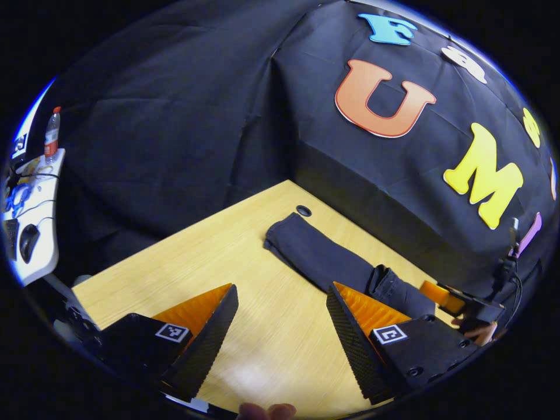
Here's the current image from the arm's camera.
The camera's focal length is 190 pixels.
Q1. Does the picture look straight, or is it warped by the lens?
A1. Warped, with a strong fisheye effect.

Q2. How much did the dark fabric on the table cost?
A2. I can't tell its price from the photo.

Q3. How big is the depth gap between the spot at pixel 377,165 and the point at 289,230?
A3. around 8.4 cm

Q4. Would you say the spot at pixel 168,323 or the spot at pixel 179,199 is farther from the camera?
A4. the spot at pixel 179,199

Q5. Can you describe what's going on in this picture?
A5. A dark folded piece of fabric lies on a light wooden table in front of two black and orange gripper jaws. Black cloth hangs behind the table, with large colourful letters on it. At the left, a bottle stands on a white surface beside some cables and other items.

